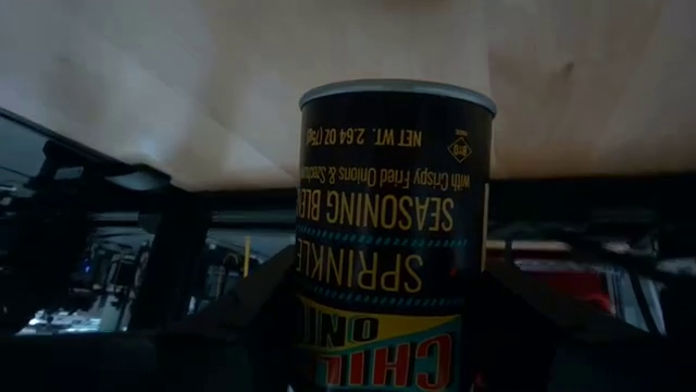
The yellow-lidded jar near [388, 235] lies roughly 40 mm from the fingertips.
